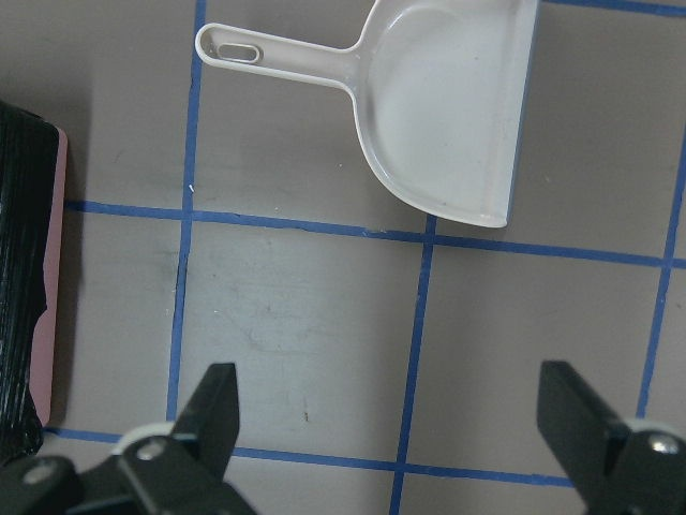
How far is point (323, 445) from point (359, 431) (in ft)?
0.128

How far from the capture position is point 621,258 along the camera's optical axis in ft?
1.630

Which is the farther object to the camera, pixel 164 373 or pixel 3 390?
pixel 164 373

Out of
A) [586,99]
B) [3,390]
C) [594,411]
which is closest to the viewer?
[594,411]

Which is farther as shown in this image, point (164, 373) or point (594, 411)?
point (164, 373)

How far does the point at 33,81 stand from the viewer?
488 mm

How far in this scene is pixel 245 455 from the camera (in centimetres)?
49.7

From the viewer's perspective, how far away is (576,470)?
0.117 m

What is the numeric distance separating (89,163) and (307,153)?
0.215 meters

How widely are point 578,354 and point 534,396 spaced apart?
0.061 m

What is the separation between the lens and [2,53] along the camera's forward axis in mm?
487

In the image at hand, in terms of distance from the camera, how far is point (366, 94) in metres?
0.472

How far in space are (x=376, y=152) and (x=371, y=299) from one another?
144 mm

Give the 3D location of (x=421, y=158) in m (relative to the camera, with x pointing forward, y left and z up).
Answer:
(0.484, -0.072, 0.096)

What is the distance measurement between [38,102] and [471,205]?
0.440m

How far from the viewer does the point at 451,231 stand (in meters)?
0.495

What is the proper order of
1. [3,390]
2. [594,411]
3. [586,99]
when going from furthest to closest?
[586,99]
[3,390]
[594,411]

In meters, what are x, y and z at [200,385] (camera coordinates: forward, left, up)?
(0.127, 0.038, -0.033)

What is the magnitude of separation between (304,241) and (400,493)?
270mm

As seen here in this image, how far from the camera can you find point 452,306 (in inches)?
19.54

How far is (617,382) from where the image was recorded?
49.9 centimetres

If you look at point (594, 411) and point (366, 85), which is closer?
point (594, 411)

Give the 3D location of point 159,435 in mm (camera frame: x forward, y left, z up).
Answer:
(101, 38, -36)
